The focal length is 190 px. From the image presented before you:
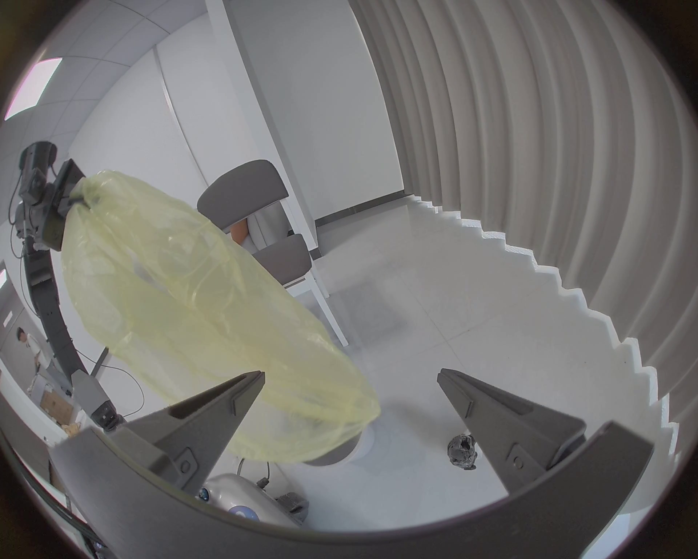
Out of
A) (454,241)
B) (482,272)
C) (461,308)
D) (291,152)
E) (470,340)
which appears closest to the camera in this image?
(470,340)

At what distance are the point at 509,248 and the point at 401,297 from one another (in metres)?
0.783

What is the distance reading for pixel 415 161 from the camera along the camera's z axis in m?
1.620

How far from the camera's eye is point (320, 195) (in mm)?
1940

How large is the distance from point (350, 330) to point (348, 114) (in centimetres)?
197.5

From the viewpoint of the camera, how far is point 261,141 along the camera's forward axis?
0.971 meters

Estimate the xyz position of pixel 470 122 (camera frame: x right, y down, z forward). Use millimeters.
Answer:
(747, -964, 813)

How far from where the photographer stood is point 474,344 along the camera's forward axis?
62.8cm

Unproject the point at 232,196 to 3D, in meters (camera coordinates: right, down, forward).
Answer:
(-0.492, -0.352, 0.681)

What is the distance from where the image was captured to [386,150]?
1.778 meters

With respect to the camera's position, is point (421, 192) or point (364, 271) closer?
point (364, 271)

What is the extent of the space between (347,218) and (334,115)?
1105 mm

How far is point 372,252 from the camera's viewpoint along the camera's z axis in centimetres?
137.1

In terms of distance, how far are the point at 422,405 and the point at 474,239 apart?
1093mm

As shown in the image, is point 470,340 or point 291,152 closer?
point 470,340

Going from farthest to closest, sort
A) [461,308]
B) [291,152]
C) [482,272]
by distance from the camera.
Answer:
[291,152], [482,272], [461,308]

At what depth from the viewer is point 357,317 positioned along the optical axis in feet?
3.089

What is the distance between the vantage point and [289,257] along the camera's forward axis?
0.634 m

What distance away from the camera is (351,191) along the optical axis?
6.528ft

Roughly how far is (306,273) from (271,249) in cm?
28.6

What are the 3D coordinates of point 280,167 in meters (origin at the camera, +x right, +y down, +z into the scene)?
(-0.452, -0.740, 1.095)

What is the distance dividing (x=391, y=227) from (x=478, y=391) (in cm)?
164.7

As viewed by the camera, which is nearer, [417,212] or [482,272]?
[482,272]
